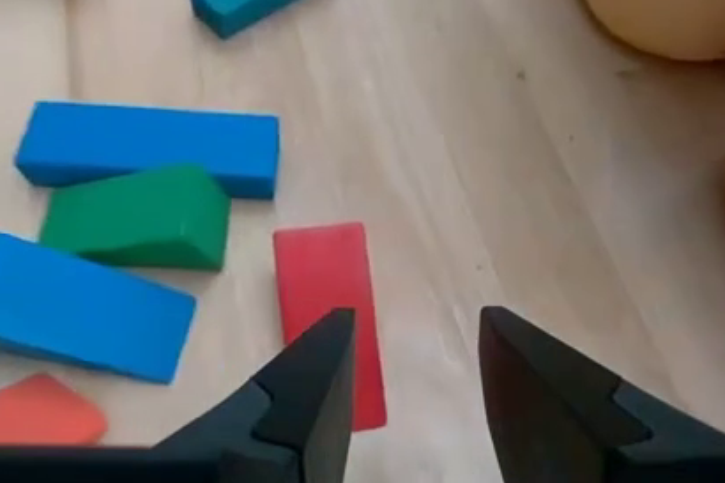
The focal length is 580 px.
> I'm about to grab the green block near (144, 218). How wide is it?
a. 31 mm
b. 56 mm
a.
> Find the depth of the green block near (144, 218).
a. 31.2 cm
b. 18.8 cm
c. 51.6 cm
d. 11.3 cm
b.
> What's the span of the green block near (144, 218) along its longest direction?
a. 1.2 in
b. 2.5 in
b.
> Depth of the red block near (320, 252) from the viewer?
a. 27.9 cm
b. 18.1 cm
b.
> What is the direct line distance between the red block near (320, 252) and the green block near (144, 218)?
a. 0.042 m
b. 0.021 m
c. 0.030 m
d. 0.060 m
d.
